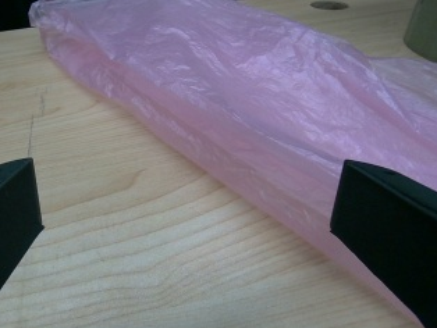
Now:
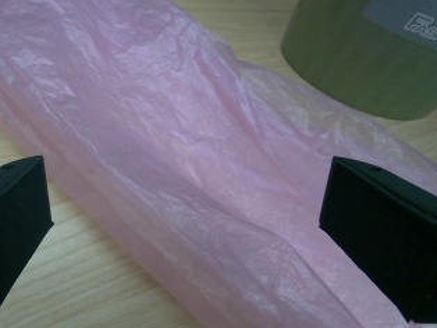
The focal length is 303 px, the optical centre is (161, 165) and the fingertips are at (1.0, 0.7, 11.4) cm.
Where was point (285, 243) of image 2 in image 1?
out of view
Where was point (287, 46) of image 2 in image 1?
[413, 39]
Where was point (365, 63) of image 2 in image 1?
out of view
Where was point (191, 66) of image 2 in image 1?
[312, 66]
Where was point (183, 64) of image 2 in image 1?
[303, 66]
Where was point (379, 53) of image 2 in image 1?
out of view
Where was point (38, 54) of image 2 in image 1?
[177, 63]
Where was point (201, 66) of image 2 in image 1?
[322, 65]
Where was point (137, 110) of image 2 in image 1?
[265, 106]
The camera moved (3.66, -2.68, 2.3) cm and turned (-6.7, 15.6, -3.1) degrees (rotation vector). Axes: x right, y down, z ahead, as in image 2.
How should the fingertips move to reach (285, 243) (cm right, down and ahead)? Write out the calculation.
In image 1: out of view, so can't triangulate
Depth by eye ≈ 15.9 cm
Right of the camera = (x - centre x) × depth / focal length = (285 - 161) × 15.9 / 303 = 6.5 cm
Down from the camera = (y - centre y) × depth / focal length = (243 - 165) × 15.9 / 303 = 4.1 cm
Offset = (right, down, depth) - fingertips = (6.5, 4.1, 15.9) - (1.0, 0.7, 11.4) = (5.5, 3.4, 4.5) cm
Would closing now pinch that exact spot? no
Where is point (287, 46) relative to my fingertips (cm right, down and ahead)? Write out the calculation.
In image 1: (413, 39)
Lens distortion: small
With the camera's turn undone = (413, 39) rotated by (6.7, -15.6, 3.1) degrees = (311, 31)
Disparity in x = 311 - 287 = 24 px
Pixels from centre = 311 - 161 = 150 px
Depth = (focal length × move right - pixels from centre × move ahead) / disparity = (303 × 3.66 - 150 × 2.3) / 24 = (1108.98 - 345) / 24 = 763.98 / 24 = 31.8 cm
Right of the camera ≈ 13.4 cm
Down from the camera ≈ -12.7 cm
Offset = (right, down, depth) - fingertips = (13.4, -12.7, 31.8) - (1.0, 0.7, 11.4) = (12.4, -13.4, 20.4) cm
Would closing now pinch that exact spot? no
